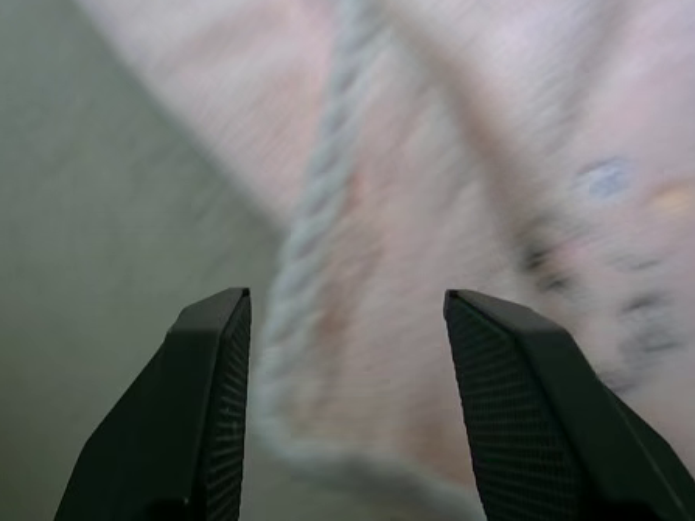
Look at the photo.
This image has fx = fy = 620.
Determine the distance from the surface at (x=19, y=299) to the surface at (x=89, y=164). Roughly is fine.

5 cm

Determine the distance from the surface at (x=474, y=11) to the surface at (x=129, y=486). Roughly is fine.

15 cm

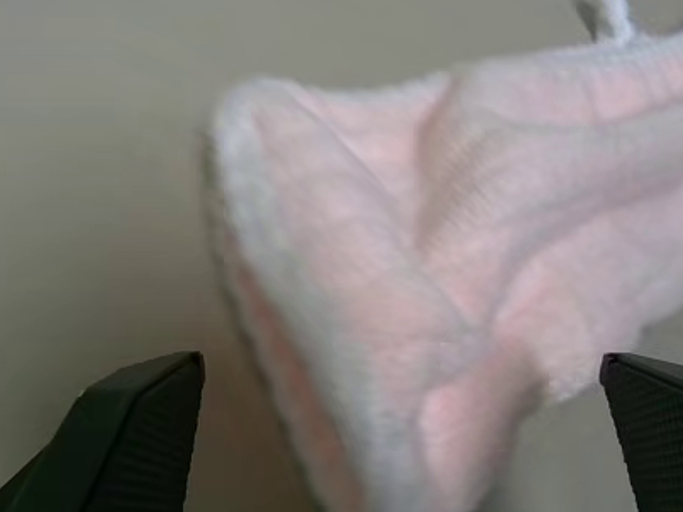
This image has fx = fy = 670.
Determine the distance from the surface at (x=204, y=253) to the surface at (x=133, y=387). Roughly is fine.

7 cm

Determine the distance from the surface at (x=56, y=470) to the surface at (x=614, y=387). Roughly is fine.

8 cm

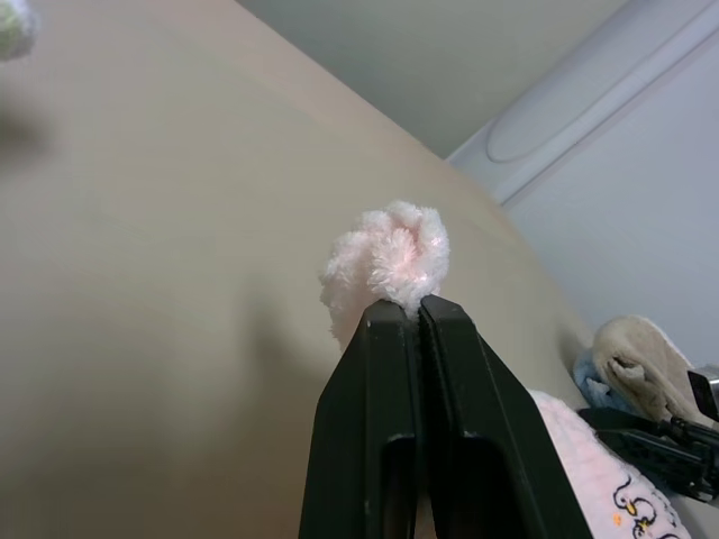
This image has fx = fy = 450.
Determine the distance from the surface at (x=661, y=163) to the surface at (x=418, y=310). Roughly is fine.

96 cm

Determine the distance from the surface at (x=282, y=326) to the surface at (x=660, y=148). Roughly is fine.

92 cm

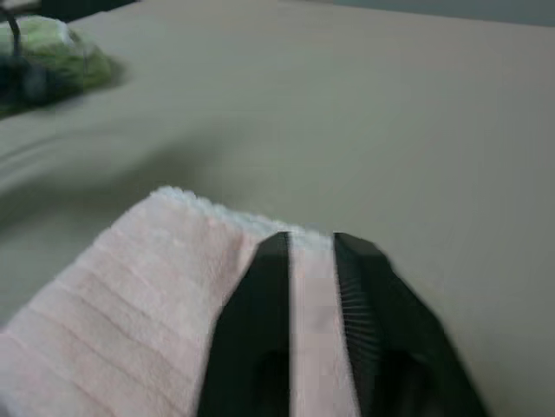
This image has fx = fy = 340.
Determine the distance from the surface at (x=165, y=268) to the surface at (x=81, y=93). Roughly is fine.

33 cm

Determine the distance from the surface at (x=350, y=228) to the surface at (x=93, y=334). Roughly is fine.

15 cm

